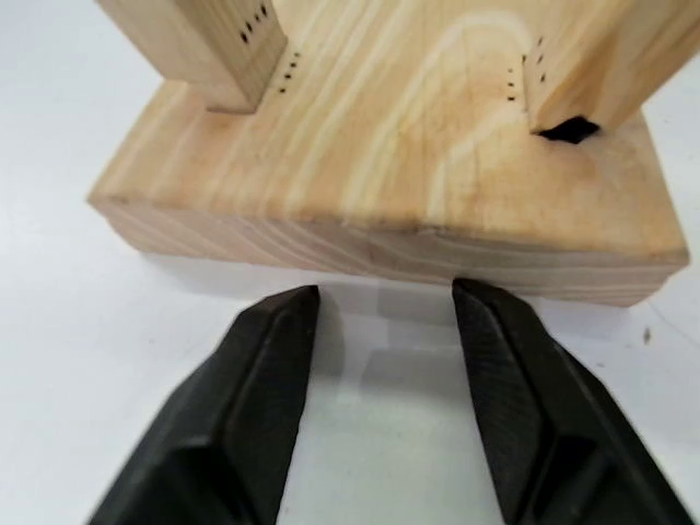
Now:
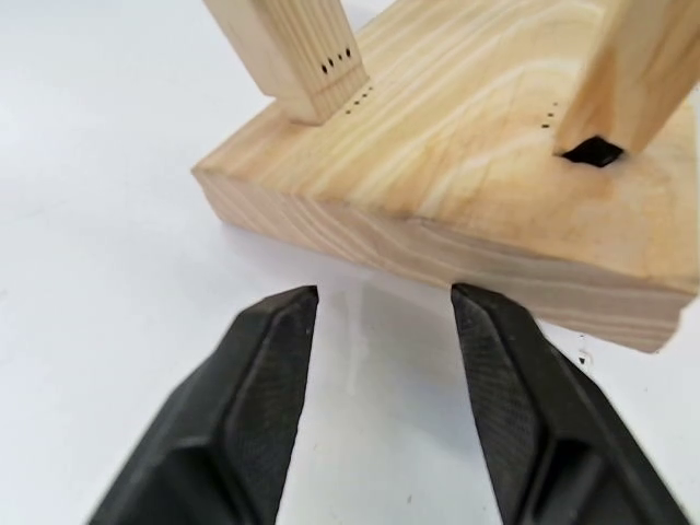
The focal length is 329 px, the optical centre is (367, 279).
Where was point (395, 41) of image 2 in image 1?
out of view
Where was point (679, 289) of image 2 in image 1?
moved
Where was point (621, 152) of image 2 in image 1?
moved
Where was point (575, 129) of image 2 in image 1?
moved
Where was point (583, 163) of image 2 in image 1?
moved
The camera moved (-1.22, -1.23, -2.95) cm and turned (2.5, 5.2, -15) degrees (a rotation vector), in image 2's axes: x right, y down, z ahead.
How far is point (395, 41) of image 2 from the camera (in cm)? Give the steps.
In image 1: out of view, so can't triangulate
Estimated depth ≈ 15.6 cm
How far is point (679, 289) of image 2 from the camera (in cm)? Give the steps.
In image 1: it moved, so can't triangulate
Estimated depth ≈ 6.4 cm
